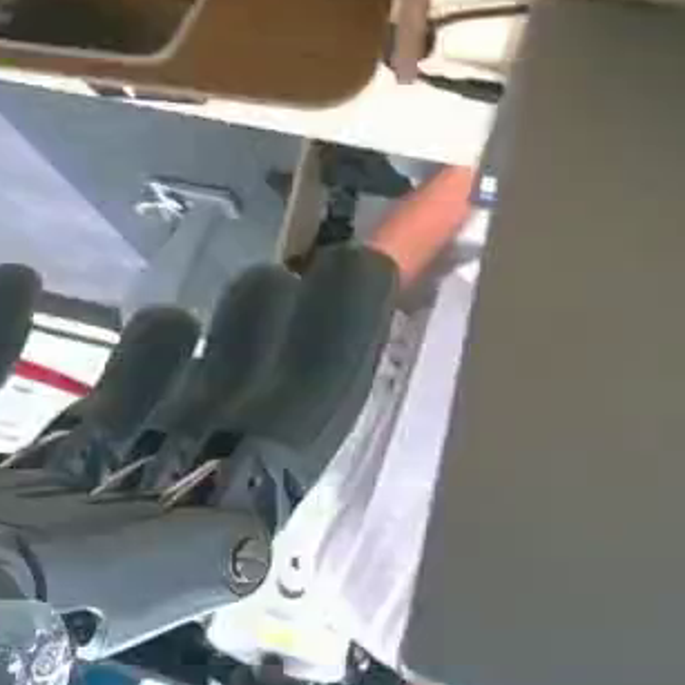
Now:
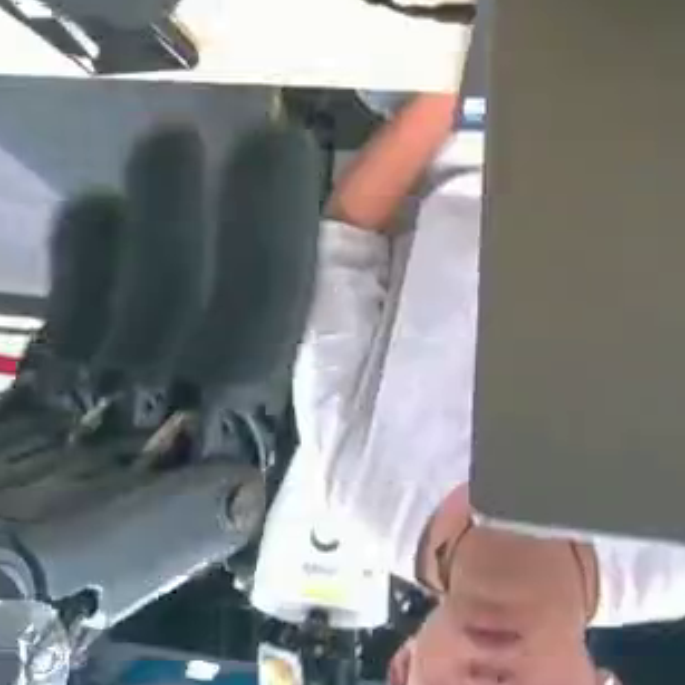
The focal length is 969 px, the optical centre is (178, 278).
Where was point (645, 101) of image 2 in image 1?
[666, 226]
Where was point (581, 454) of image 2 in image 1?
[533, 619]
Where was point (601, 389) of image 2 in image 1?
[567, 547]
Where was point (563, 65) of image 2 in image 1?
[581, 172]
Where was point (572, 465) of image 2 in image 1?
[520, 630]
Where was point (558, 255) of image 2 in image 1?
[543, 385]
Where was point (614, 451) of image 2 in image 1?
[570, 622]
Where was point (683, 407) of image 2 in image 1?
[656, 583]
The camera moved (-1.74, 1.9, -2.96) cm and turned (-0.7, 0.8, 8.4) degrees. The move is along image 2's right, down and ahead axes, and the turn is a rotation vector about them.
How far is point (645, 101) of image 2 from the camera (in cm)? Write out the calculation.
In image 1: (666, 226)
Lens distortion: small
Without the rotation = (666, 226) rotated by (0.7, -0.8, -8.4) degrees = (636, 145)
Disparity in y = 145 − 101 = 44 px
Pixels from centre = 145 − 278 = -133 px
Depth = (focal length × move down − pixels from centre × move ahead) / disparity = (969 × 1.9 − (-133) × (-2.96)) / 44 = (1841.1 − 393.68) / 44 = 1447.42 / 44 = 32.9 cm
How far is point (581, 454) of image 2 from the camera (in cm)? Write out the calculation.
In image 1: (533, 619)
Lens distortion: small
Without the rotation = (533, 619) rotated by (0.7, -0.8, -8.4) degrees = (561, 550)
Disparity in y = 550 − 454 = 96 px
Pixels from centre = 550 − 278 = 272 px
Depth = (focal length × move down − pixels from centre × move ahead) / disparity = (969 × 1.9 − 272 × (-2.96)) / 96 = (1841.1 − (-805.12)) / 96 = 2646.22 / 96 = 27.6 cm
